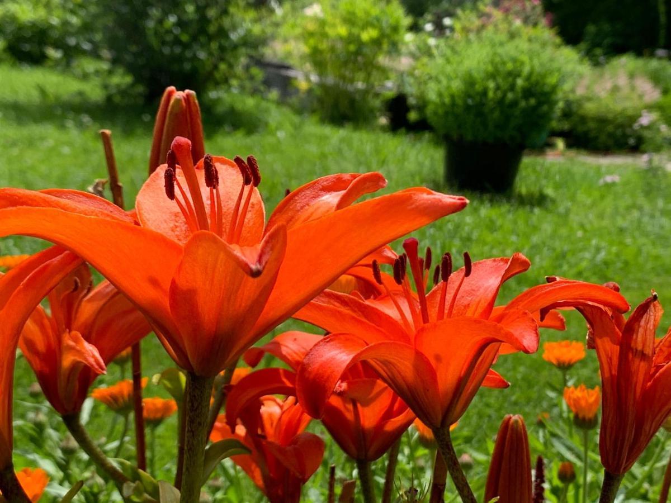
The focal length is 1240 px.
Find out if the thin brown stick at [137, 346] is farther than 500 mm from the camera
Yes or no? Yes.
Please give distance of the unopened lily bud at [176, 124] from the thin brown stick at [137, 346]. 126 mm.
What is the depth value of point [226, 328]? 477 mm.
Please report the distance between the lens and the red lily flower at [432, 332]. 505 mm.
